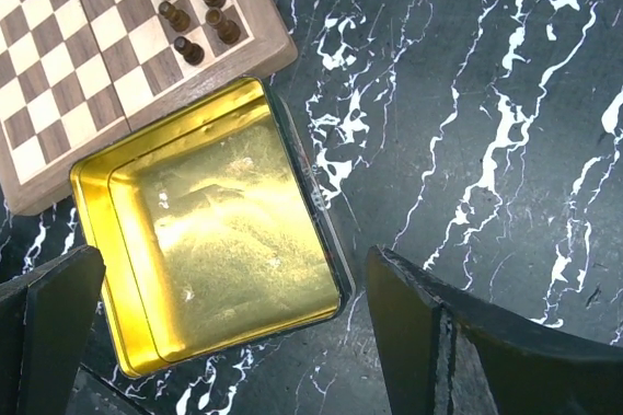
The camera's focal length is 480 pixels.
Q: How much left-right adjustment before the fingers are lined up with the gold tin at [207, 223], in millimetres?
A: 28mm left
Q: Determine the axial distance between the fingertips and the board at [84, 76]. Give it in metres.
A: Roughly 0.258m
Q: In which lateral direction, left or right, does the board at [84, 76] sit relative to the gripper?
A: Left
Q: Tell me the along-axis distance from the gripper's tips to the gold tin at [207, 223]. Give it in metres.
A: Roughly 0.147m
